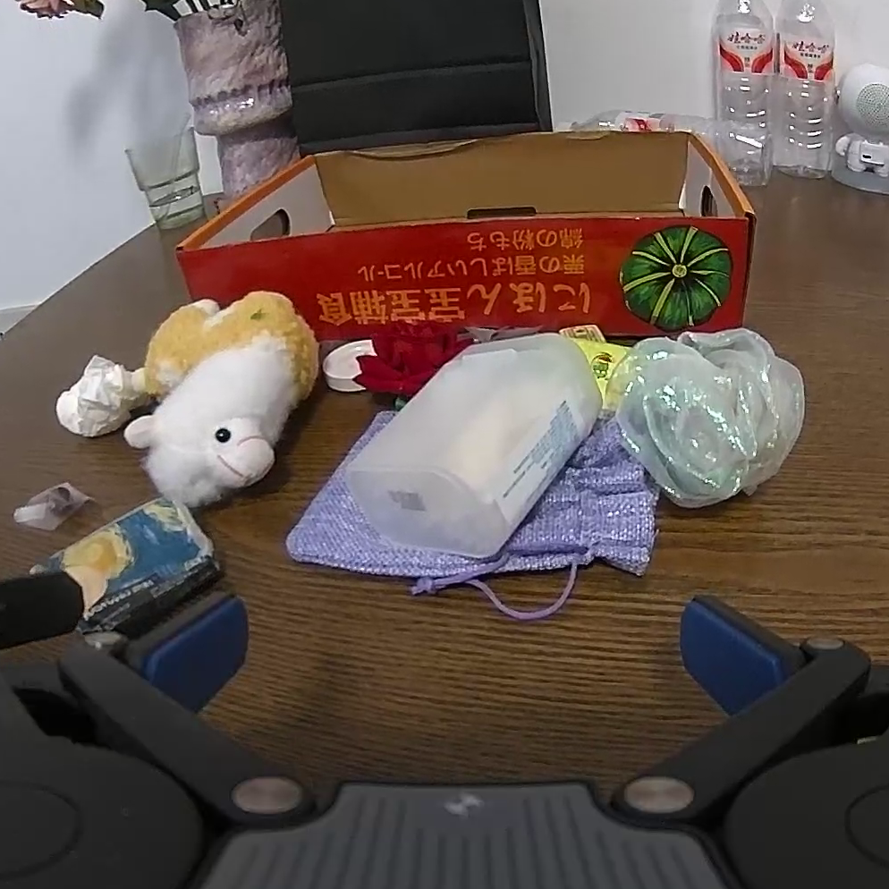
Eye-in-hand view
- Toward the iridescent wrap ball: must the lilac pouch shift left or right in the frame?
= right
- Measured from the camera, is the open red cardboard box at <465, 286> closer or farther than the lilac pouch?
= farther
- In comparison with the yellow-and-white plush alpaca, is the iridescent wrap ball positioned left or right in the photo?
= right
